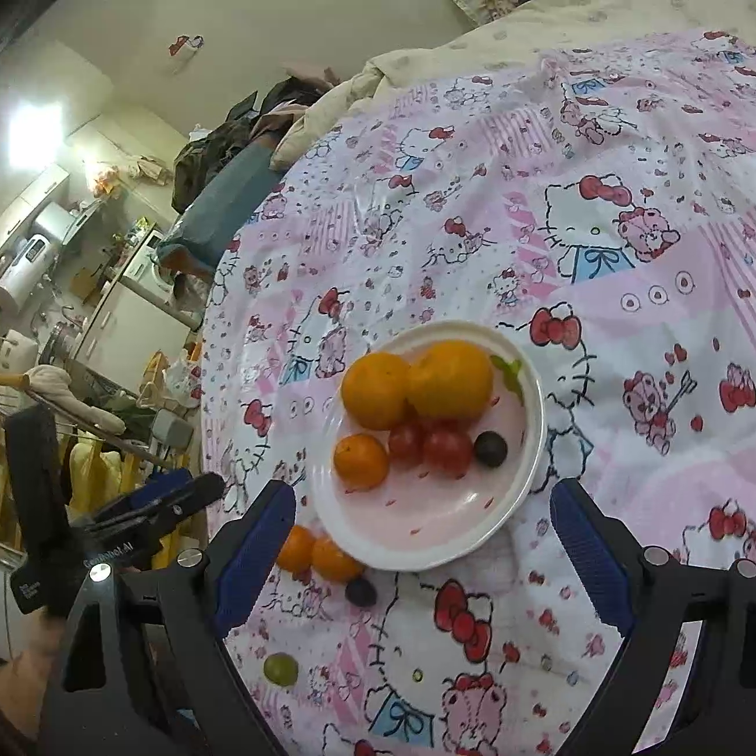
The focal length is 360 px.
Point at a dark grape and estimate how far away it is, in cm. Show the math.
Position in the image: (490, 449)
Edge pixels: (474, 441), (506, 457)
Apparent size = √((506 - 474)² + (457 - 441)²) = 36 px
True size ≈ 2.4 cm
Depth = focal length · true size / apparent size = 360 · 2.4 / 36 = 24.0 cm
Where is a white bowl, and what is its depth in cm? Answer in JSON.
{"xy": [529, 454], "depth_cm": 20.6}
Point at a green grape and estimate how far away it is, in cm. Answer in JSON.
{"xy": [280, 668], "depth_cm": 21.2}
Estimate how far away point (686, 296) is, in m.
0.187
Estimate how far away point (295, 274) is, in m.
0.482
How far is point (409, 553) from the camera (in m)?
0.215
